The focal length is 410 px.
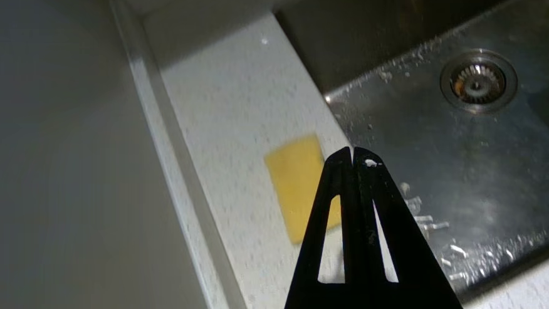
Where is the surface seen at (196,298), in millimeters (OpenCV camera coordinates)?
(-60, 112, 322)

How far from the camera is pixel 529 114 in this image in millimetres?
577

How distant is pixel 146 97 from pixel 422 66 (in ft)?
1.486

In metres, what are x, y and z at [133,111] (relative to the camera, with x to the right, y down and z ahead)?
(-0.129, -0.039, 0.396)

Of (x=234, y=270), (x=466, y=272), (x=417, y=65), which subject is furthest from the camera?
(x=417, y=65)

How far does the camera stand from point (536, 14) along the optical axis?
64.3 centimetres

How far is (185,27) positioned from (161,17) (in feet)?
0.129

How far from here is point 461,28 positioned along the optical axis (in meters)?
0.673

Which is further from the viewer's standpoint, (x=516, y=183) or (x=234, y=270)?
(x=516, y=183)

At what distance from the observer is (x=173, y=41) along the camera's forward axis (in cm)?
50.0

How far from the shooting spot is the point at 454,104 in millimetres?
619

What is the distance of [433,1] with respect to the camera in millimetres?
626

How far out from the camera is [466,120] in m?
0.603

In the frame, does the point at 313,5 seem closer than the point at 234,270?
No

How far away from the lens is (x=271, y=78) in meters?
0.440

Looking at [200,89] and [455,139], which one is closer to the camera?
[200,89]

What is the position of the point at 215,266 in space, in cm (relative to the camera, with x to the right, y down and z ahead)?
(-4.8, 9.4, 34.5)

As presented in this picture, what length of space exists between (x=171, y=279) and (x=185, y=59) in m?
0.268

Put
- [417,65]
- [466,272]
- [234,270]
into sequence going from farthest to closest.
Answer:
[417,65]
[466,272]
[234,270]

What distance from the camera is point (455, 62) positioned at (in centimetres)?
64.9

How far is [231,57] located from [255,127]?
0.098 meters

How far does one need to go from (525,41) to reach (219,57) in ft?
1.640

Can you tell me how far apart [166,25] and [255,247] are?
299 mm
